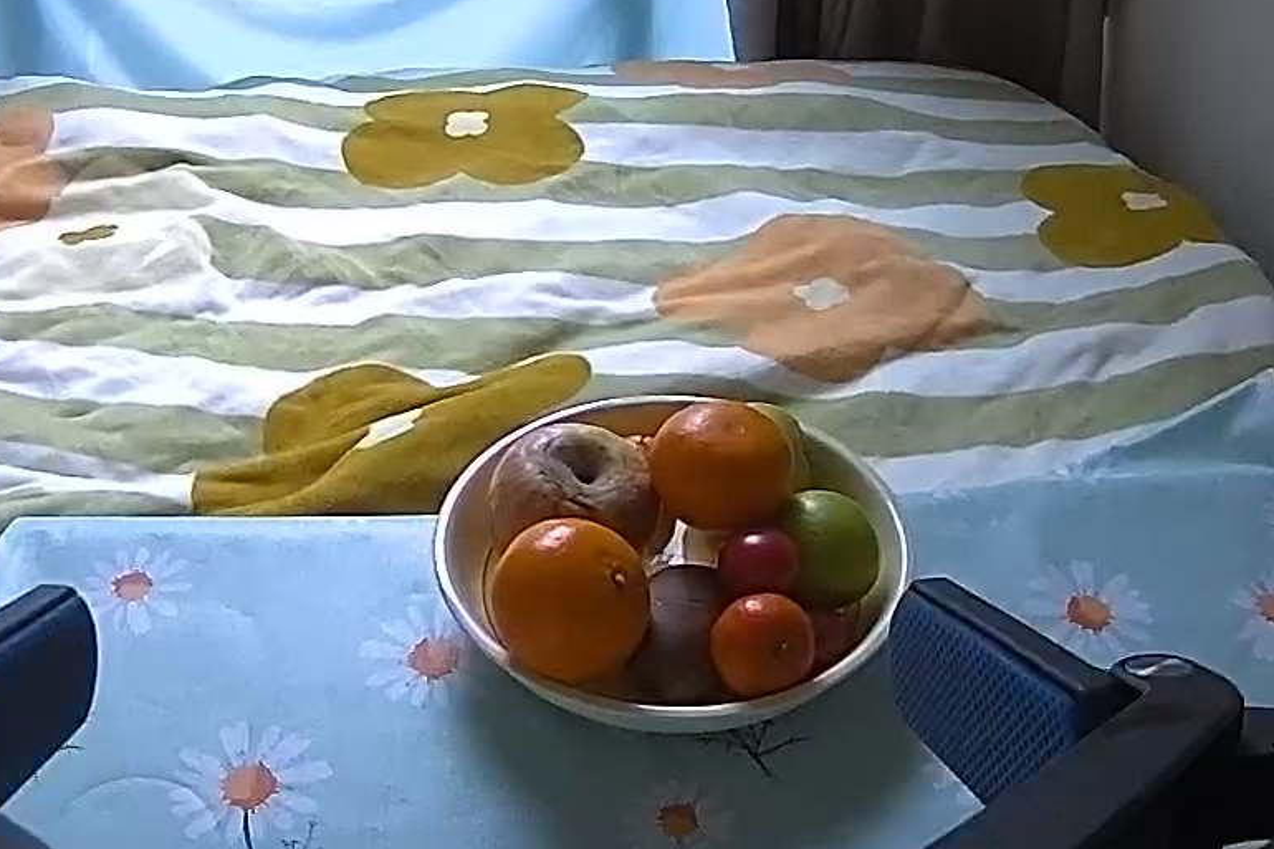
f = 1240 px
Input: Cutting the print down the middle and keeping only the left piece, would you still have most of the green apple at 831,546?
Output: no
Input: If you were moving the light-blue daisy-print cloth at 310,757 instead, would you move it right or left, as the camera sees it, to put it dead centre?
Output: right
Input: Would swinging the camera right bring the green apple at 831,546 closer to the middle of the image?
Output: yes
Input: Suppose this picture is shown in an ordinary, unmirrored preview. Does the brownish apple at 566,479 appear on the left or right side of the small tangerine at 760,639?
Output: left
